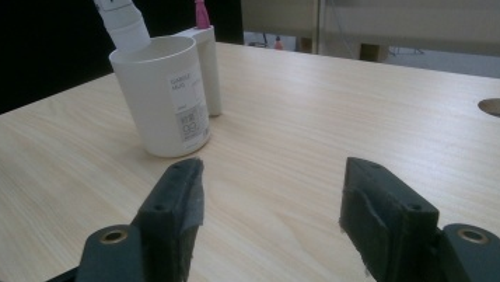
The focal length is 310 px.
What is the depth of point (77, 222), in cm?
23.6
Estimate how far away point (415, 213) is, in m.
0.068
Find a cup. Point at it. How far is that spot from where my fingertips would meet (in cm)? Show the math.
Where the fingertips would meet: pixel (268, 177), depth ~ 11.2 cm
Cup: pixel (157, 72), depth ~ 24.0 cm
Ahead = object depth - fingertip depth = 24.0 - 11.2 = 12.8 cm
Right of the fingertips ~ -7.7 cm
Down from the fingertips ~ -7.5 cm
Total distance = sqrt(ahead**2 + right**2 + down**2) = sqrt(12.8**2 + (-7.7)**2 + (-7.5)**2) = 16.7 cm
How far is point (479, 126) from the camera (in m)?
0.288
